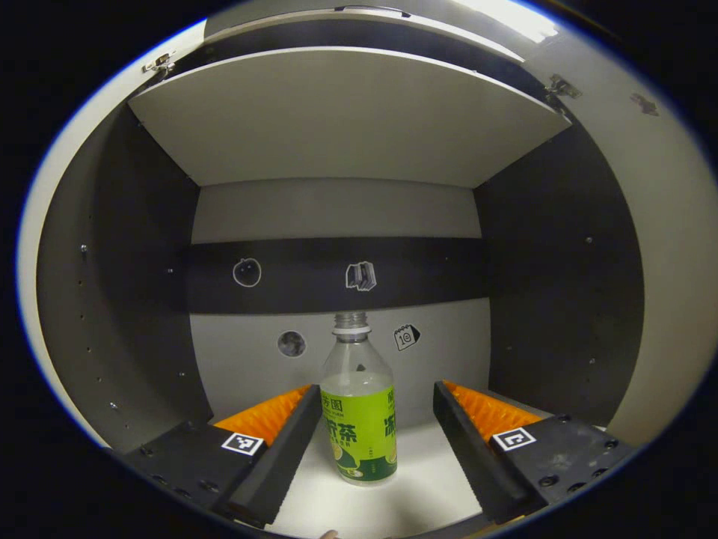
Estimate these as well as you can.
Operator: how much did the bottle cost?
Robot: can't tell from the photo
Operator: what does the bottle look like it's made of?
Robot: it looks like it's made of clear plastic.
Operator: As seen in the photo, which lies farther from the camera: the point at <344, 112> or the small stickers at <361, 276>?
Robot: the small stickers
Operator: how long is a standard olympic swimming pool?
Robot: 50 metres
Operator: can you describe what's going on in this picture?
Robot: a gripper with two dark, orange-backed fingers is reaching into a cabinet-like space with dark side walls and a pale floor. a clear bottle with a green label stands between the fingers. a few small stickers or drawings are on the back wall.
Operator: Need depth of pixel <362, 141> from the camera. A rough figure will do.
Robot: approximately 10 inches
